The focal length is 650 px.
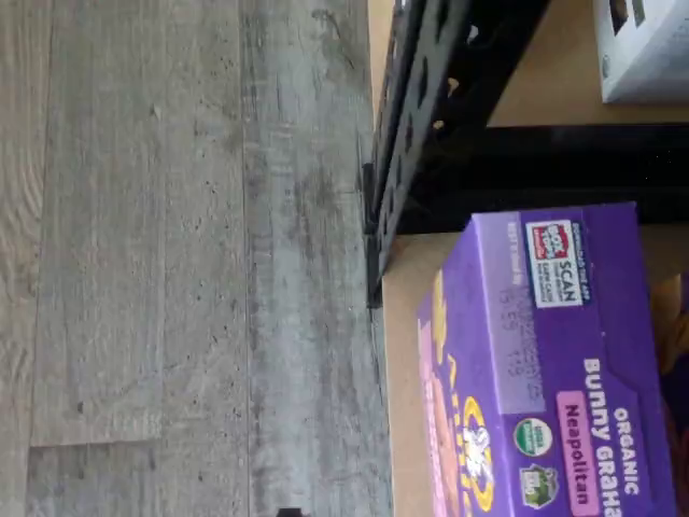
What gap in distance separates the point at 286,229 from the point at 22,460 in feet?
0.752

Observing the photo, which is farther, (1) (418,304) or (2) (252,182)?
(2) (252,182)

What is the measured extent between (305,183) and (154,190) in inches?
4.26

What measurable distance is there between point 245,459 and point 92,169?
0.233 metres

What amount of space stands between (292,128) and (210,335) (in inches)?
6.46

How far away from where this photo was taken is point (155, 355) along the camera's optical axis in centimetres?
44.0

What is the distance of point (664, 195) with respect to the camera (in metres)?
0.353

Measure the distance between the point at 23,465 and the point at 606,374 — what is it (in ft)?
1.264

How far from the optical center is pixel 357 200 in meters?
0.475

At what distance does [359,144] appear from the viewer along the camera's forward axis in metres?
0.485

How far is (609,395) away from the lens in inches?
6.85

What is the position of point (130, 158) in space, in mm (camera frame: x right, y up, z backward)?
(-162, 81, -473)

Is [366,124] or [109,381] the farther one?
[366,124]

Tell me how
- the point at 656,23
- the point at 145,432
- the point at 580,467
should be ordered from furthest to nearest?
the point at 145,432
the point at 656,23
the point at 580,467

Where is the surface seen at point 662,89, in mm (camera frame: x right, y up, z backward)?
(187, 109, -395)

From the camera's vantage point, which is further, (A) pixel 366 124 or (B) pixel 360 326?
(A) pixel 366 124

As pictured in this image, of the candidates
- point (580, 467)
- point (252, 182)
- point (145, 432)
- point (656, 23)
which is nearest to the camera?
point (580, 467)

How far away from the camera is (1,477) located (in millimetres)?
418

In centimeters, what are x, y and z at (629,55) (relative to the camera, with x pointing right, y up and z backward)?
(15.7, 12.2, -37.2)

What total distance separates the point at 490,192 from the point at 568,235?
166 mm

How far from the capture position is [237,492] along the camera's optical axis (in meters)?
0.422

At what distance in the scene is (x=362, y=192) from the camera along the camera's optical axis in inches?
18.77

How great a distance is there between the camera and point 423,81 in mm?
198
